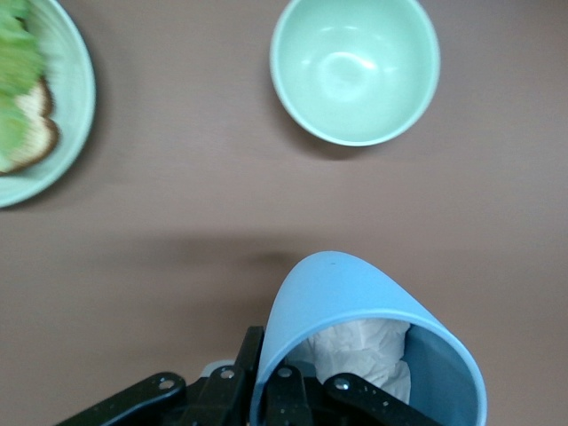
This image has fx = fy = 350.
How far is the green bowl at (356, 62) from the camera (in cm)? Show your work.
Actual span ≈ 13.7 cm
Edges: (271, 73), (438, 73)
Apparent span = 438 - 271 = 167 px
Distance from the camera = focal length * actual span / apparent span = 350 * 13.7 / 167 = 28.7 cm
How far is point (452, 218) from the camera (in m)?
0.349
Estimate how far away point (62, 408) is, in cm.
31.9
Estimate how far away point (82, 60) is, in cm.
28.0
